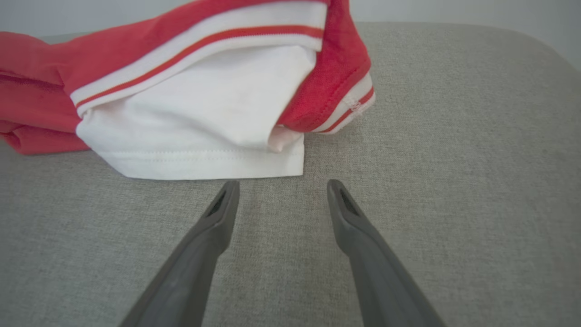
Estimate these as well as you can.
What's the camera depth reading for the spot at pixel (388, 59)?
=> 20.8 cm
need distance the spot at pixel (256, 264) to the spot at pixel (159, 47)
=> 12.4 cm
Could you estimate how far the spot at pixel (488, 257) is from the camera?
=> 11.0 cm
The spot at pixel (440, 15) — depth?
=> 35.6 cm
